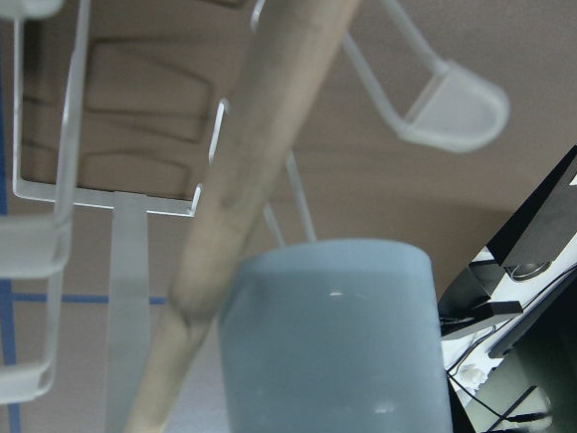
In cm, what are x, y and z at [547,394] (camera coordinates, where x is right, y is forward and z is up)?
(28.8, 50.5, -19.8)

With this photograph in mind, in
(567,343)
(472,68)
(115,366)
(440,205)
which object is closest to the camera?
(115,366)

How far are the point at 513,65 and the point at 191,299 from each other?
27.7 centimetres

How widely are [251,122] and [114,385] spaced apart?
176 mm

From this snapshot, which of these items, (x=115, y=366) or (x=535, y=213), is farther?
(x=535, y=213)

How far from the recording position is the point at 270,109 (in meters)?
0.076

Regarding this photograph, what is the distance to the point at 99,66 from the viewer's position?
0.785 ft

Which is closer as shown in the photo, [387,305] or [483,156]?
[387,305]

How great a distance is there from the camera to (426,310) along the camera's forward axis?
132mm

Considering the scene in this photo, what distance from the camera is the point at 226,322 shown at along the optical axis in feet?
0.439

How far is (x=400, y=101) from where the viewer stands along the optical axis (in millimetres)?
296

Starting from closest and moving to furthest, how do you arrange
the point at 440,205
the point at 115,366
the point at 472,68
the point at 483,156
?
1. the point at 115,366
2. the point at 472,68
3. the point at 483,156
4. the point at 440,205

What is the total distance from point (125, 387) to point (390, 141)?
0.730ft

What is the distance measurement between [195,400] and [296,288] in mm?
477

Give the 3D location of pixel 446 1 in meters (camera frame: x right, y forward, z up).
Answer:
(0.088, 0.254, 0.120)

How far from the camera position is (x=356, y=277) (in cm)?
12.1

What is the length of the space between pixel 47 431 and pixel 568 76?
607 millimetres

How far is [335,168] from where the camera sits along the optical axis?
12.84 inches

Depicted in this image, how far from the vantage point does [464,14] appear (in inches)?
10.29

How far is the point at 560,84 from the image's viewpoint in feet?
1.027

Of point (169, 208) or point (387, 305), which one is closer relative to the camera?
point (387, 305)

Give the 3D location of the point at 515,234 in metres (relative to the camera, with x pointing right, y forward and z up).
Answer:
(0.255, 0.510, -0.020)

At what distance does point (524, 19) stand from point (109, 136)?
256mm
